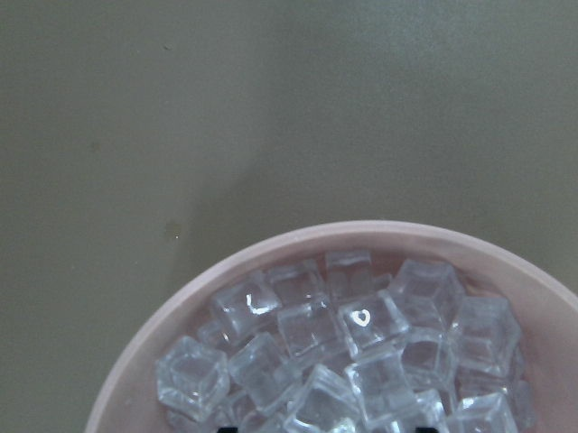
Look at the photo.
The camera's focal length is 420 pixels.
1. Distance of the pale pink round bowl near (181, 307) from the lens?
[1] 8.2 centimetres
[2] 15.1 centimetres
2
2. If I'm looking through this camera, how far away is the point at (447, 299)?
[1] 17.6 centimetres
[2] 8.7 centimetres
[3] 12.4 centimetres
1
3. Which has the larger distance to the camera, the point at (46, 186) or the point at (435, 243)?
[1] the point at (46, 186)
[2] the point at (435, 243)
1
4. Next, the distance between the pale pink round bowl near (181, 307) and the point at (447, 299).
[1] 2.7 centimetres
[2] 1.3 centimetres
[3] 10.9 centimetres
[4] 5.4 centimetres
3
